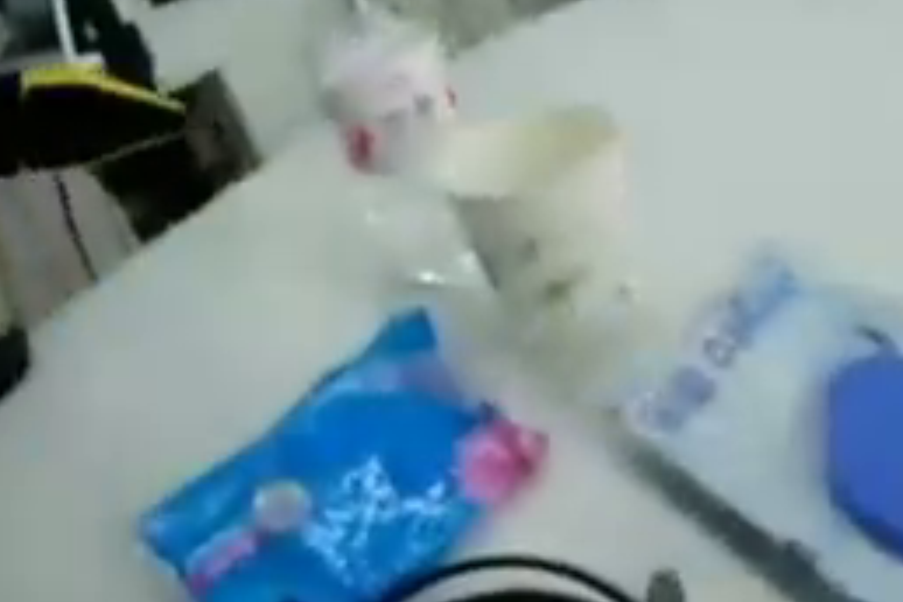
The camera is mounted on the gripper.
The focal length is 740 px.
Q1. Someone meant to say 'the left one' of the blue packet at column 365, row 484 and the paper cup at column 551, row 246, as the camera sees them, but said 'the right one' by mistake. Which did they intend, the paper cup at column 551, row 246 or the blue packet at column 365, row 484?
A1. The blue packet.

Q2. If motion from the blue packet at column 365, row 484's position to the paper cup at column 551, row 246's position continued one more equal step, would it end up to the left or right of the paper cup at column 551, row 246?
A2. Right.

